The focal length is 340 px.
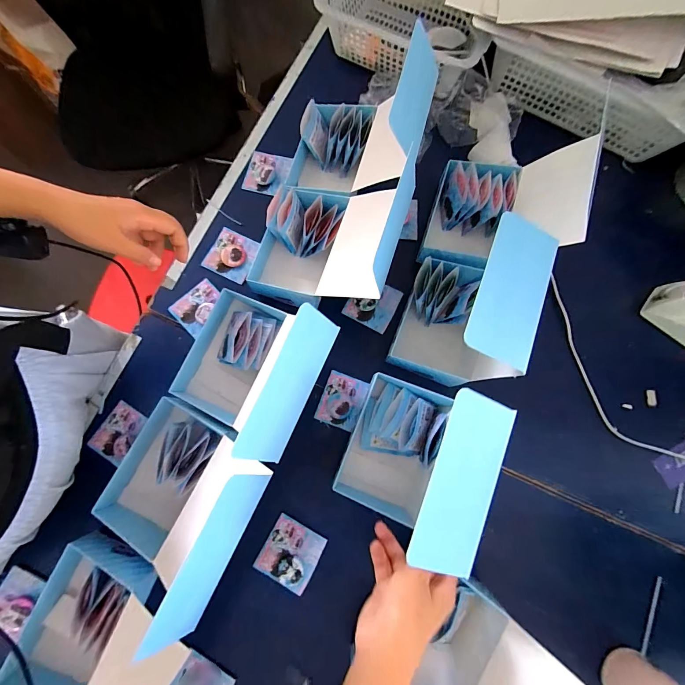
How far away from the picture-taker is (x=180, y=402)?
41.7cm

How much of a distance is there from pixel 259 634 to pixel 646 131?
85.0cm

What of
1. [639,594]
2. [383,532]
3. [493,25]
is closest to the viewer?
[383,532]

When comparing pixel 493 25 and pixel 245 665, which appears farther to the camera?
pixel 493 25

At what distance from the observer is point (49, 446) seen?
34.3 centimetres

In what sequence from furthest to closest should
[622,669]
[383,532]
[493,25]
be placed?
[493,25] > [622,669] > [383,532]

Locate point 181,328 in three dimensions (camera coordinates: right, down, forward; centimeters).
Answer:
(-22.9, -2.0, 48.5)

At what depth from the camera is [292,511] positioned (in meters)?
0.43

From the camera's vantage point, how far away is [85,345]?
1.433 ft

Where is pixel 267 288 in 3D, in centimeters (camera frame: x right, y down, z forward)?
(-9.8, -7.1, 44.6)

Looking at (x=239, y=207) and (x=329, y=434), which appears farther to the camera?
(x=239, y=207)

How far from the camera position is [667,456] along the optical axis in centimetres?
45.5

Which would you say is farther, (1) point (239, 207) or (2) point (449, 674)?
(1) point (239, 207)

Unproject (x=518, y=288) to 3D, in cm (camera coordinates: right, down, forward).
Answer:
(16.7, -5.2, 32.3)

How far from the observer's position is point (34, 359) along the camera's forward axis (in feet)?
1.19

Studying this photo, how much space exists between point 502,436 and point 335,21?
0.65m

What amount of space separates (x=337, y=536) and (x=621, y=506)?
39.2 centimetres

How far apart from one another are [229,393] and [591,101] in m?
0.68

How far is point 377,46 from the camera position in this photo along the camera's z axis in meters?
0.54

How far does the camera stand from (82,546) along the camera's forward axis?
1.258 feet

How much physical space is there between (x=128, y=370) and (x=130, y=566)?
24.0cm

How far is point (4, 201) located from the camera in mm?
296

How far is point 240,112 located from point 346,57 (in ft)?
2.24
